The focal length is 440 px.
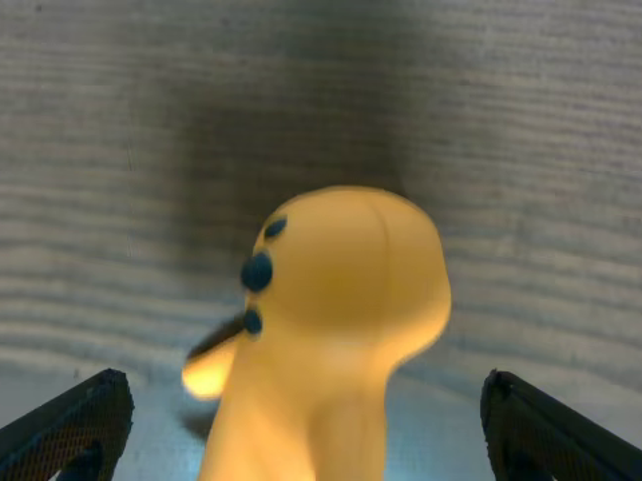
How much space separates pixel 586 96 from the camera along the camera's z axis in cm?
18.9

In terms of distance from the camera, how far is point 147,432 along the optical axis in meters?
0.177

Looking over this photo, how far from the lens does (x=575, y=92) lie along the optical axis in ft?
0.619

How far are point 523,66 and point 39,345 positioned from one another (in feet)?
0.775

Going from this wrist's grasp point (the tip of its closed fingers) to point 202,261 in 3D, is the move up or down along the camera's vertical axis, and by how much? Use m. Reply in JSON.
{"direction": "up", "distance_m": 0.025}

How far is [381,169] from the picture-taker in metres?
0.184

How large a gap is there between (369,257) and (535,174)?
10.4 cm

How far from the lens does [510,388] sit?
0.090m

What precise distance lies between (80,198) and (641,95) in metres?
0.242

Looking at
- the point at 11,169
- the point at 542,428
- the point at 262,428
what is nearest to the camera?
the point at 542,428

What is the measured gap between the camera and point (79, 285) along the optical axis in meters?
0.176

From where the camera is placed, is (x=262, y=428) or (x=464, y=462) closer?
(x=262, y=428)

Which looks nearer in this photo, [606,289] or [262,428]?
[262,428]

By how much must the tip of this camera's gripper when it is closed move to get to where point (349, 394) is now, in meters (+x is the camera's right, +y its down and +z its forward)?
(0.013, 0.010, 0.028)

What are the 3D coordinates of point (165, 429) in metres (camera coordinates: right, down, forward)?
(-0.065, 0.079, 0.177)

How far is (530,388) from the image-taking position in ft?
0.284

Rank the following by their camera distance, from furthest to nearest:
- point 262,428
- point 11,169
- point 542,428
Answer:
point 11,169 > point 262,428 > point 542,428

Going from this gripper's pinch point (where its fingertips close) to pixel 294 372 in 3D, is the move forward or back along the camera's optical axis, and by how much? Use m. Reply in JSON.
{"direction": "forward", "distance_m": 0.028}

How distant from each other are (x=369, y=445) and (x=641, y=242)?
0.490 feet

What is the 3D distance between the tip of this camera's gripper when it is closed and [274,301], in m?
0.035

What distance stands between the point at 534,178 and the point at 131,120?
0.564 ft

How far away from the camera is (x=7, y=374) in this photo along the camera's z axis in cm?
17.4

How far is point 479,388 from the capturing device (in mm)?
185

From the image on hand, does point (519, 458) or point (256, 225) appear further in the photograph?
point (256, 225)

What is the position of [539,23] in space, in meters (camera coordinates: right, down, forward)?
(0.093, -0.093, 0.188)

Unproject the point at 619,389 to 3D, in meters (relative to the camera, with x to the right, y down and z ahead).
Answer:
(0.127, 0.063, 0.188)

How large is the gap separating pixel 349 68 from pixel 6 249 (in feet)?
0.536
